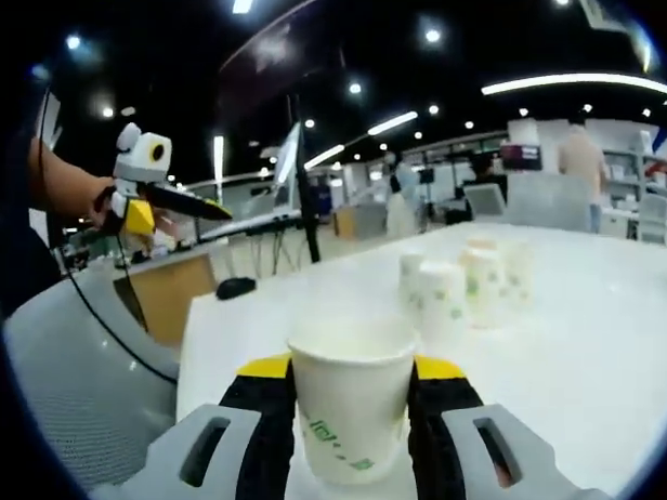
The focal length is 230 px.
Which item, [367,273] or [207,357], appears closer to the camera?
[207,357]

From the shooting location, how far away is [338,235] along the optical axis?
5.897 meters

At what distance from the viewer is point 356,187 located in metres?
5.732

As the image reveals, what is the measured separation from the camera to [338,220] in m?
5.787

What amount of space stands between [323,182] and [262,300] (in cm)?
568.1

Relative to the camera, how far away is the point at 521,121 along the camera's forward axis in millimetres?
3010

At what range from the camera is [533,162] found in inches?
72.99

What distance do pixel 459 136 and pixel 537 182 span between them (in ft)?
16.799

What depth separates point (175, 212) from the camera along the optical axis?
0.269 m

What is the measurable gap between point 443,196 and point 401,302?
5.688m

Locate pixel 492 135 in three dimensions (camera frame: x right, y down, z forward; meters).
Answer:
(3.620, -2.720, 3.917)

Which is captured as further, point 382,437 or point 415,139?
point 415,139

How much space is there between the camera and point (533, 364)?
0.134 m

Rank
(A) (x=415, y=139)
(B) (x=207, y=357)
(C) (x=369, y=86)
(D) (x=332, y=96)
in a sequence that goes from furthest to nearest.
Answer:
(A) (x=415, y=139)
(D) (x=332, y=96)
(C) (x=369, y=86)
(B) (x=207, y=357)

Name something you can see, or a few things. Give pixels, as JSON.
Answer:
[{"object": "grey chair", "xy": [67, 351]}]

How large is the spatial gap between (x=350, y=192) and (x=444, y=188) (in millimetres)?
2408

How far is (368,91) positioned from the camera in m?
3.164

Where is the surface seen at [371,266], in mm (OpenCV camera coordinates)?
(91, 40, 540)
